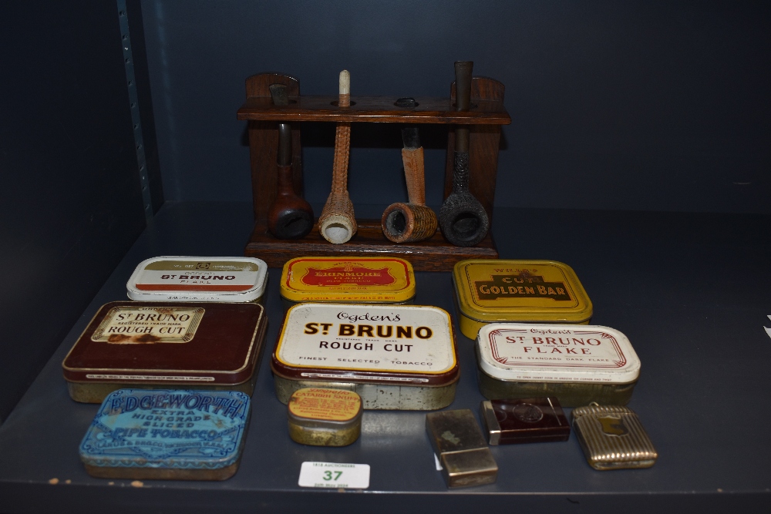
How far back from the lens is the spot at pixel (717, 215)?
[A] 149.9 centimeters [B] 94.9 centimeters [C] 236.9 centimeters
B
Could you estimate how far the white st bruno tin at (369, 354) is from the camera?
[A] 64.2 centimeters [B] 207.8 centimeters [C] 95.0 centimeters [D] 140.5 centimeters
A
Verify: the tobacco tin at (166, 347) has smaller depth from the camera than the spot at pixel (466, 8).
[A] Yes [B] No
A
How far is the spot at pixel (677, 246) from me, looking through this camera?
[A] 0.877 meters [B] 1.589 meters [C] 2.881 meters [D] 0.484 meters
A
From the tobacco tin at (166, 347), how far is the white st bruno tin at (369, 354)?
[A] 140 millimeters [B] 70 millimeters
A
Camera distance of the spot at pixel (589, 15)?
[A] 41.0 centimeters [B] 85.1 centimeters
B
